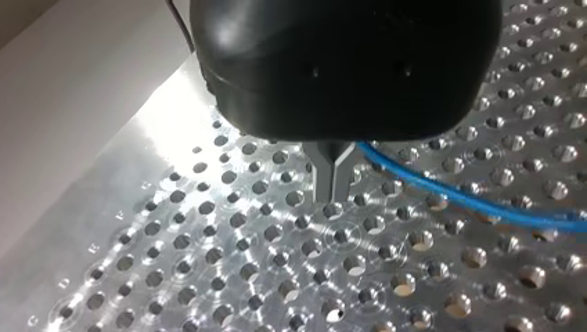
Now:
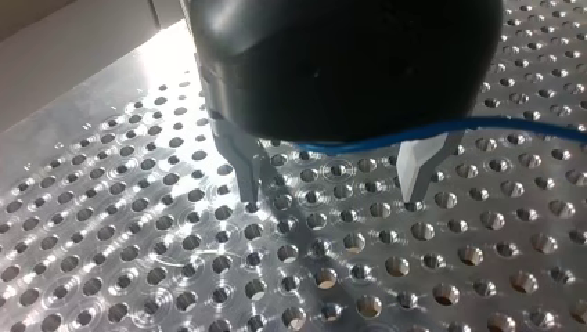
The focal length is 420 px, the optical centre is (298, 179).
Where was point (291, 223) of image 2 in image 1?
[458, 222]
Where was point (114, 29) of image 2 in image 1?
[76, 50]
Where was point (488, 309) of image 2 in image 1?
out of view
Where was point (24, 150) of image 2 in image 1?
[106, 197]
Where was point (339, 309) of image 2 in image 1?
[563, 306]
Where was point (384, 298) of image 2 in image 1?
out of view
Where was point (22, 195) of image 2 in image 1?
[130, 248]
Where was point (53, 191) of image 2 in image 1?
[164, 237]
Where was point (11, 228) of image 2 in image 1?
[135, 288]
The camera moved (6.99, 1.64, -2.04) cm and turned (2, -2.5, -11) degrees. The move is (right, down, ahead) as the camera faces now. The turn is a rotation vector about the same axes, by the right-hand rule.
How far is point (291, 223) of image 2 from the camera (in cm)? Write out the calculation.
Match in image 1: (458, 222)
Lens distortion: small
Corrected for the turn = (458, 222) rotated by (-2, 2.5, 11) degrees = (467, 270)
Shift in x = 467 - 291 = 176 px
Pixels from centre = 467 - 298 = 169 px
Depth = (focal length * move right - pixels from centre * move ahead) / shift = (420 * 6.99 - 169 * (-2.04)) / 176 = (2935.8 - (-344.76)) / 176 = 3280.56 / 176 = 18.6 cm
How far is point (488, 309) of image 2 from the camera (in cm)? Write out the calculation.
Match in image 1: out of view, so can't triangulate
Depth ≈ 14.9 cm
